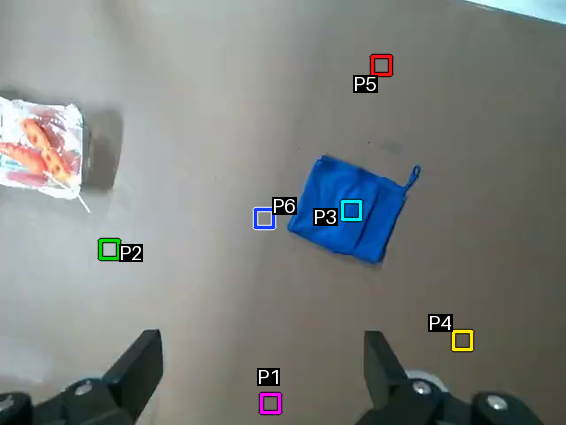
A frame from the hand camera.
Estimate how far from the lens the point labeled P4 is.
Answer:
The range from the camera to the point labeled P4 is 61.7 centimetres.
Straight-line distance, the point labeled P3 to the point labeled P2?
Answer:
As the crow flies, the point labeled P3 to the point labeled P2 is 44.5 centimetres.
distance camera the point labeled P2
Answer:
Relative to the camera, the point labeled P2 sits at a depth of 62.6 centimetres.
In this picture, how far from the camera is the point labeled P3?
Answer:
Relative to the camera, the point labeled P3 sits at a depth of 59.5 centimetres.
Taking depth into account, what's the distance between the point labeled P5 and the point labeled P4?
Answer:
The vector from the point labeled P5 to the point labeled P4 has a length of 50.9 centimetres.
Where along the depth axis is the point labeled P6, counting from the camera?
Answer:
The distance from the camera to the point labeled P6 comes out to 61.2 centimetres.
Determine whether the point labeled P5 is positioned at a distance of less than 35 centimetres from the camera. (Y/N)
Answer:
N
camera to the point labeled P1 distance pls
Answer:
The range from the camera to the point labeled P1 is 63.9 centimetres.
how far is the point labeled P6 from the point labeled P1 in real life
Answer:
From the point labeled P1 to the point labeled P6 it is 34.9 centimetres.
